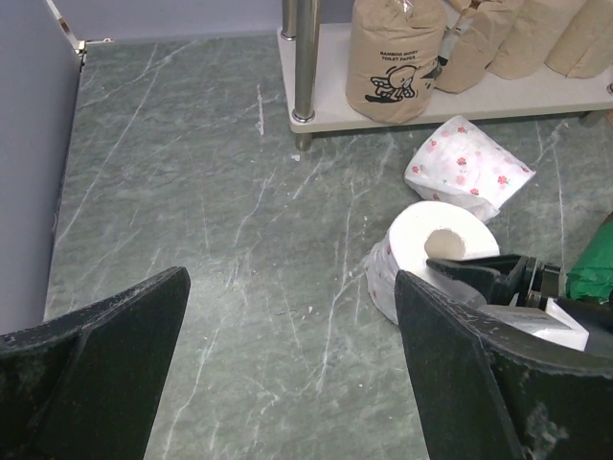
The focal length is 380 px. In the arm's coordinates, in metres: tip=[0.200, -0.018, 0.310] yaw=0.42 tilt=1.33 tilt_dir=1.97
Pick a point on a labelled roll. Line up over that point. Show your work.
Labelled roll: at (431, 229)
Spot straight below the gripper: (293, 369)
Error right in the image ≈ 0.133 m
Error up in the image ≈ 0.120 m
Image right, in the arm's axes = (cos(yaw), sin(yaw)) = (cos(0.42), sin(0.42)) = (0.913, 0.408)
Image up, in the arm's axes = (-sin(yaw), cos(yaw)) = (-0.408, 0.913)
Move = error right * image right + error up * image up = 0.133 * (0.913, 0.408) + 0.120 * (-0.408, 0.913) = (0.072, 0.164) m
New position = tip + move = (0.200, -0.018) + (0.072, 0.164) = (0.272, 0.146) m
Distance to move = sqrt(0.072^2 + 0.164^2) = 0.179 m
Lined up to begin with (within 0.02 m)? 0.179 >= 0.02, so no
